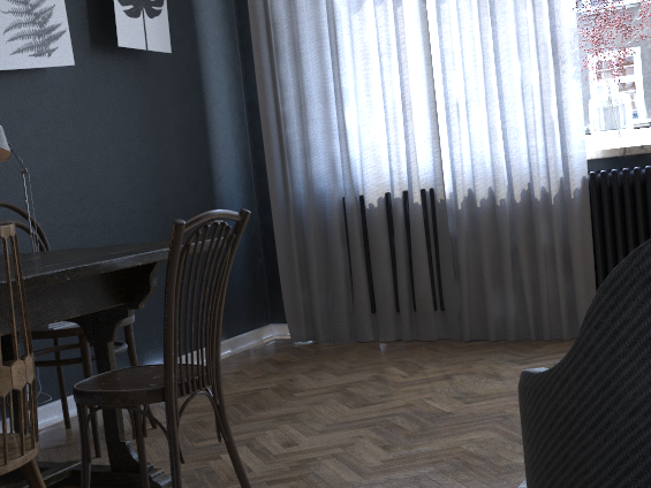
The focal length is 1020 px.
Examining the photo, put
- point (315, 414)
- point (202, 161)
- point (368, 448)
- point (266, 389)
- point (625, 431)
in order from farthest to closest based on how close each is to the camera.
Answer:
point (202, 161) > point (266, 389) > point (315, 414) > point (368, 448) > point (625, 431)

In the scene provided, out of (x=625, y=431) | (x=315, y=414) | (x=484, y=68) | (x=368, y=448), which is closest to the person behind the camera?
(x=625, y=431)

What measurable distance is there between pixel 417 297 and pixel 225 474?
7.00ft

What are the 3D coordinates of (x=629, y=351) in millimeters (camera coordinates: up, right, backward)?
(-125, 348, -1214)

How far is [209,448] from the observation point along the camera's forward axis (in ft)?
11.2

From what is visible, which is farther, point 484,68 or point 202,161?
point 202,161

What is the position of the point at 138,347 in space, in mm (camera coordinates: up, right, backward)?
(-470, -850, -4589)

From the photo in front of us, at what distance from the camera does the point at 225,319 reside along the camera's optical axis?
5253 mm

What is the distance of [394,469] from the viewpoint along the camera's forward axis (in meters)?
2.98

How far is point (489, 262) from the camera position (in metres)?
4.84

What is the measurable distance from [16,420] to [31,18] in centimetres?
165

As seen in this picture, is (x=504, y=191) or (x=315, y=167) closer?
(x=504, y=191)

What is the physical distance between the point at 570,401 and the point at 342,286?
3919 mm

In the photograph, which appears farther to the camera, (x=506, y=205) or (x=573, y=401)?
(x=506, y=205)

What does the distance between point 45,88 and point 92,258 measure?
1751 millimetres

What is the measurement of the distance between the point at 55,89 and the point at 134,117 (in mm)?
532

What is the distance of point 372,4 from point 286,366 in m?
1.80

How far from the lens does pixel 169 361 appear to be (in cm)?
245

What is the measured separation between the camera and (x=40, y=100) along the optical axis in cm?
412

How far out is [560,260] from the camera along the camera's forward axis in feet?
15.4

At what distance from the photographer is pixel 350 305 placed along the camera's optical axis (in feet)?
17.3

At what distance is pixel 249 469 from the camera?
311cm

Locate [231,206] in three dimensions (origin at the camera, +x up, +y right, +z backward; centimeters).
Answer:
(20, -50, -538)
